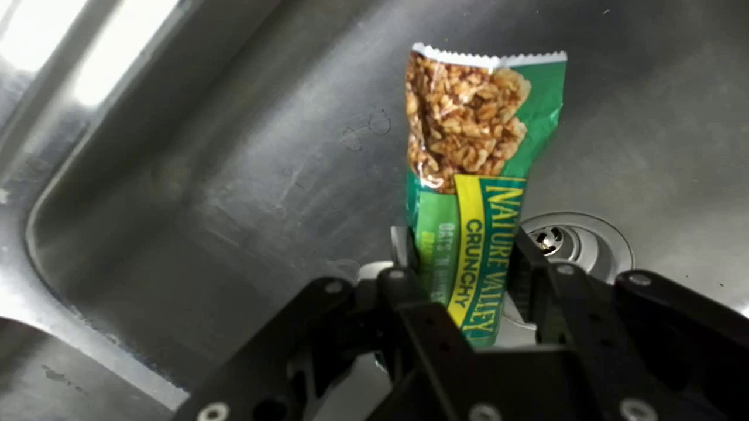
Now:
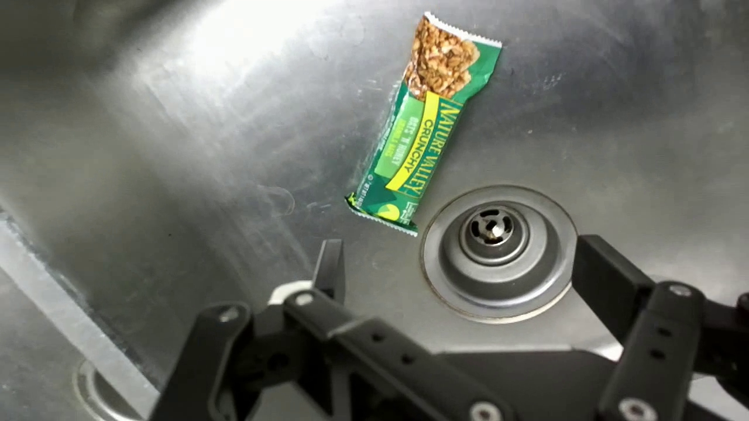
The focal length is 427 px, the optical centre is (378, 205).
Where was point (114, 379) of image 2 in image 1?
out of view
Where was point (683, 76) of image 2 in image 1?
[698, 87]
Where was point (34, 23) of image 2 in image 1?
[127, 198]
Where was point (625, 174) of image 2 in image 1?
[660, 182]
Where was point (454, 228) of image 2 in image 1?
hidden
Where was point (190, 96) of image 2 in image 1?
[253, 205]
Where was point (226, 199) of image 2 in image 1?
[302, 278]
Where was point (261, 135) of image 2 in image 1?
[320, 222]
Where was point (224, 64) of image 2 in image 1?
[275, 173]
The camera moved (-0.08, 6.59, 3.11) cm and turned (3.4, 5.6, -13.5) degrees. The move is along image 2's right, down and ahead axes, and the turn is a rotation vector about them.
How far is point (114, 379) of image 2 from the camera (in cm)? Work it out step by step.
In image 1: out of view, so can't triangulate
Estimated depth: about 22.9 cm
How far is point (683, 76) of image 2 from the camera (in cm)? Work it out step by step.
In image 1: (698, 87)
Lens distortion: small
Corrected for the turn = (698, 87) rotated by (-3.4, -5.6, 13.5) degrees = (649, 187)
Parallax in y = 187 - 76 = 111 px
Pixels from centre = 187 - 205 = -18 px
Depth = (focal length * move down - pixels from centre * move ahead) / parallax = (427 * 6.59 - (-18) * 3.11) / 111 = (2813.93 - (-55.98)) / 111 = 2869.91 / 111 = 25.9 cm
